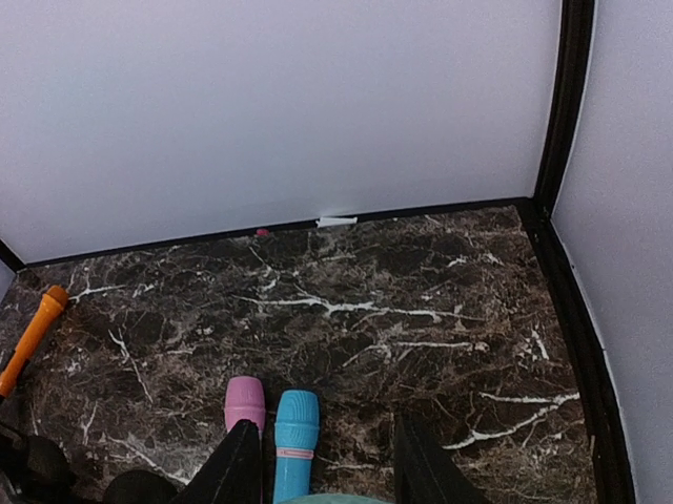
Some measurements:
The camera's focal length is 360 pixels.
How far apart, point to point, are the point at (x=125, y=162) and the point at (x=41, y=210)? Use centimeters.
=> 28.5 cm.
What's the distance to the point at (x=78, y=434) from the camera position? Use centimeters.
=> 38.6 cm.
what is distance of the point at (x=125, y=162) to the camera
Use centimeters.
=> 49.8 cm.
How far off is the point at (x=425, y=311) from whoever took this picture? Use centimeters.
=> 41.7 cm.
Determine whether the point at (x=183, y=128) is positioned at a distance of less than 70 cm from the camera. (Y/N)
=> Y.
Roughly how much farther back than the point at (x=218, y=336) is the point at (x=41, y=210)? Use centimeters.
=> 12.3 cm.
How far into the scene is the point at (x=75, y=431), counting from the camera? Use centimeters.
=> 38.9 cm.
